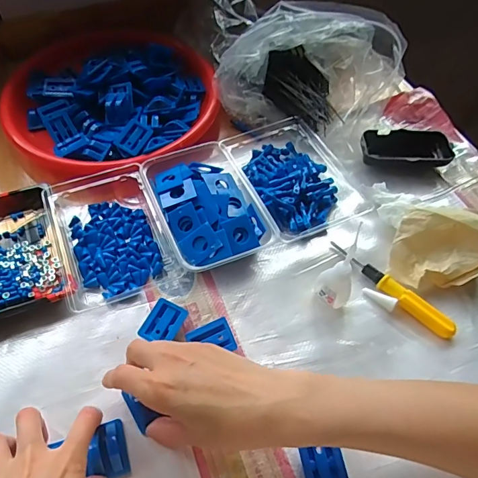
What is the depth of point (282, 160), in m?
0.49
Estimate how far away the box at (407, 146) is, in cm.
52.7
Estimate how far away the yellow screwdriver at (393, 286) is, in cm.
42.4
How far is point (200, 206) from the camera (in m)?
0.45
